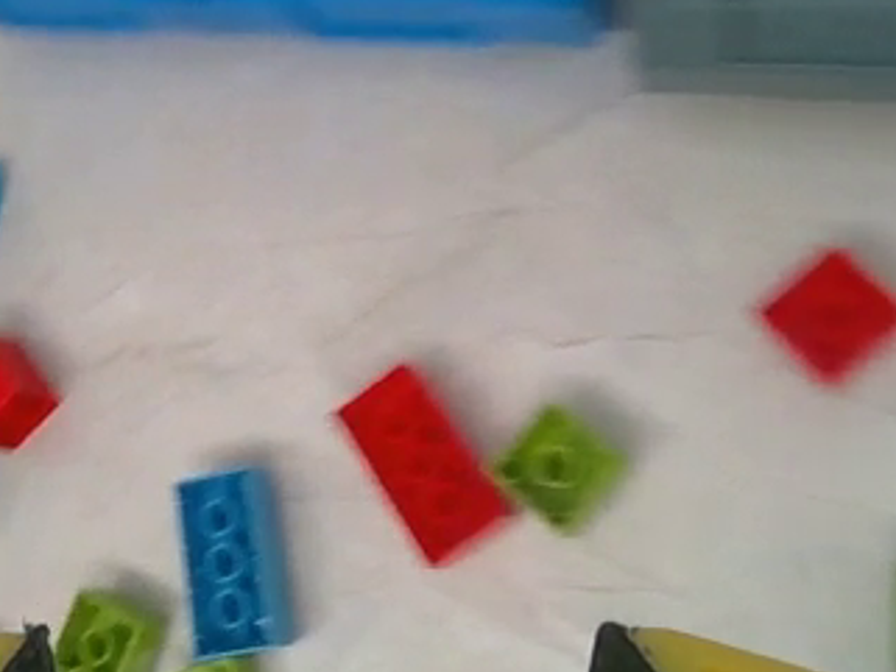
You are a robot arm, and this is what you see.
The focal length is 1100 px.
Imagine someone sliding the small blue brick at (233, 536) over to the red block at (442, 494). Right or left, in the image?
right
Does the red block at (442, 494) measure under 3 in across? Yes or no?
yes
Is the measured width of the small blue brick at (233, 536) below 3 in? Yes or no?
yes
